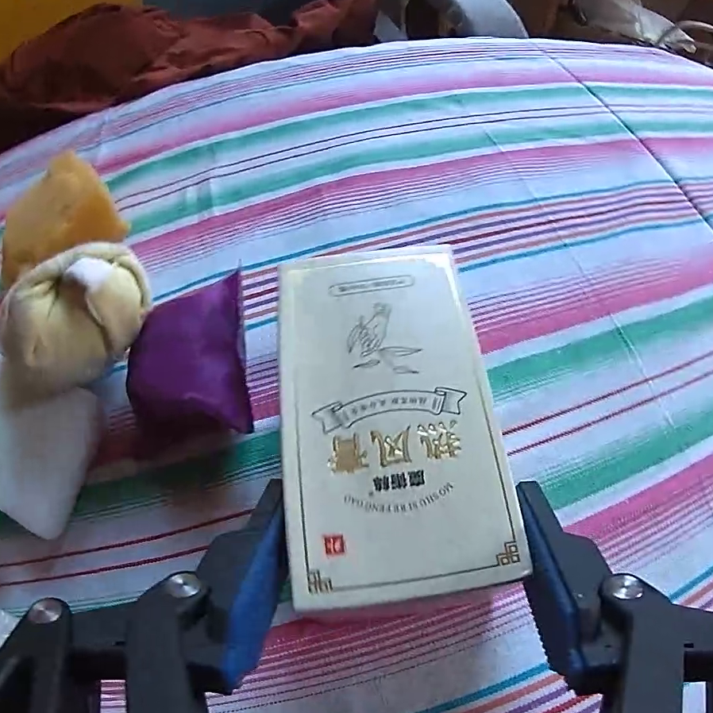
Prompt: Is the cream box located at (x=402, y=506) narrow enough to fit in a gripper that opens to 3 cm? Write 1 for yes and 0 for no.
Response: 0

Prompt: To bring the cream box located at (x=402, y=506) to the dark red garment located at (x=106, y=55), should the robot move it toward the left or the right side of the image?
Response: left

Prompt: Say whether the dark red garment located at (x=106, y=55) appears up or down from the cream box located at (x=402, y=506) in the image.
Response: up

